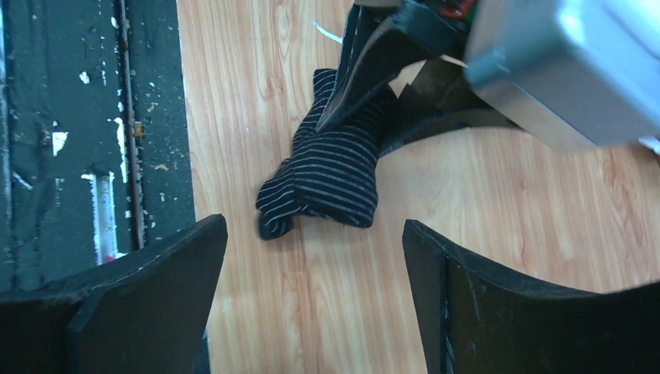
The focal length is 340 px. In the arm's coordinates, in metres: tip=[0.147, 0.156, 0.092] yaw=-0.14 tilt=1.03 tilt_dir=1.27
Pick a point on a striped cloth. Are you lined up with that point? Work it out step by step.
Striped cloth: pixel (321, 185)
Where the gripper would land if lowered vertically: (289, 227)
Offset right in the picture ≈ 0.012 m
Offset up in the picture ≈ 0.024 m
Picture right, in the arm's axes = (cos(yaw), sin(yaw)) = (cos(-0.14), sin(-0.14)) = (0.990, -0.140)
Picture up, in the arm's axes = (-sin(yaw), cos(yaw)) = (0.140, 0.990)
Move = offset right × picture right + offset up × picture up = 0.012 × (0.990, -0.140) + 0.024 × (0.140, 0.990) = (0.015, 0.022) m
Target = tip + move = (0.147, 0.156) + (0.015, 0.022) = (0.162, 0.178) m
Length of the move = √(0.015² + 0.022²) = 0.027 m
Lined up (within 0.02 m)? 0.027 ≥ 0.02, so no
